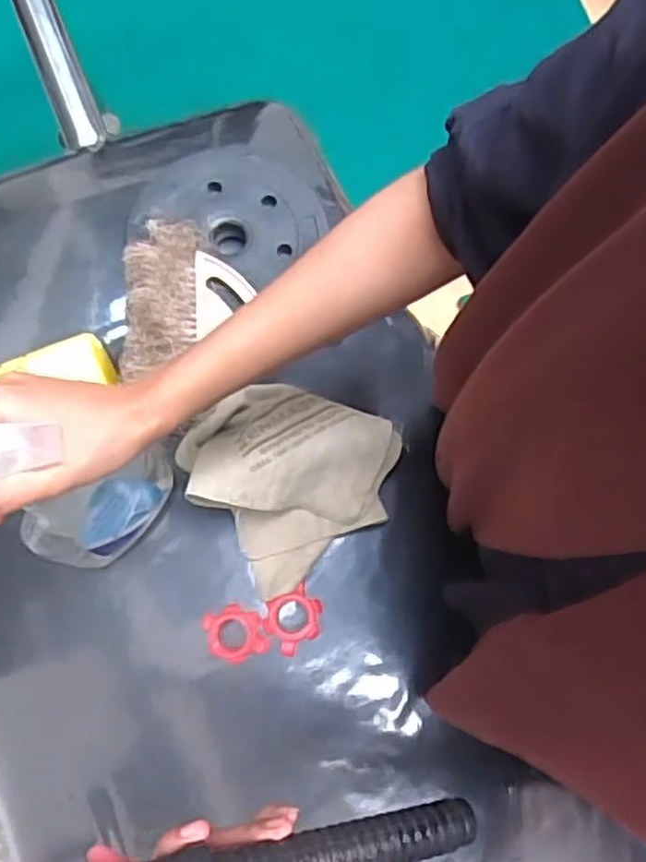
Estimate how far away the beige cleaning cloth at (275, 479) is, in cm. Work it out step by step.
Opposite edges: (240, 550), (399, 433)
Physical span ≈ 14.4 cm
Apparent span = √((399 - 240)² + (550 - 433)²) = 197 px
Focal length ≈ 740 px
Distance from the camera = focal length · physical span / apparent span = 740 · 14.4 / 197 = 54.1 cm
